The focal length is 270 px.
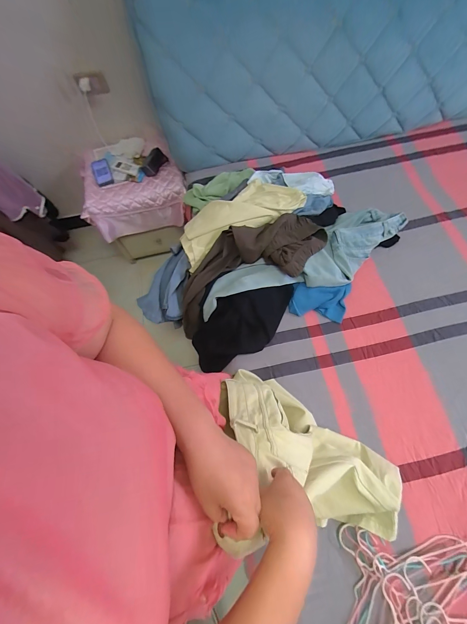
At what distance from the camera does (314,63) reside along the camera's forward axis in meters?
0.957

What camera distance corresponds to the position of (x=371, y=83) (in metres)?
0.992

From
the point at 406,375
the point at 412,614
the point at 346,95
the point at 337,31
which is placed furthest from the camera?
the point at 346,95

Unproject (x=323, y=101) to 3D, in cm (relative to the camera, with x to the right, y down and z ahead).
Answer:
(34.3, -78.1, 101.2)

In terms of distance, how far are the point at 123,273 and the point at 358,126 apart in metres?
1.466

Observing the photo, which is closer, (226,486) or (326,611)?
(226,486)

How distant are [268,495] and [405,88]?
1.430m

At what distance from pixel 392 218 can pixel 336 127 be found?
1.616ft

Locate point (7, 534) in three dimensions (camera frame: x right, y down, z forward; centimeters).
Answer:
(-11.3, 11.2, 14.1)

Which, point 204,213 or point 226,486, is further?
point 204,213

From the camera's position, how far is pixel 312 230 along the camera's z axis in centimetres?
92.1

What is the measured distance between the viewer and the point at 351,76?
0.973 meters

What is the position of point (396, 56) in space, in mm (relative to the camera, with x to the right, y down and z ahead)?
(579, -892, 940)

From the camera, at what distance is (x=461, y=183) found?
1089 mm

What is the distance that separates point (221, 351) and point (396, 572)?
69.0 centimetres

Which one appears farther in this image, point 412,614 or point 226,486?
point 412,614

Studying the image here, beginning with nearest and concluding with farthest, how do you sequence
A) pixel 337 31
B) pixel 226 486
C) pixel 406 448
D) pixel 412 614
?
pixel 226 486
pixel 412 614
pixel 406 448
pixel 337 31

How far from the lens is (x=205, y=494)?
296 millimetres

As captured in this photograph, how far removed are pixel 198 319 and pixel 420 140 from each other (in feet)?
4.000

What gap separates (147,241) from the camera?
157.4 cm

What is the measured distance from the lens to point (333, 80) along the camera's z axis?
98.1 cm

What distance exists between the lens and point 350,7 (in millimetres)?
873

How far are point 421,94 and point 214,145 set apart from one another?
2.777 ft
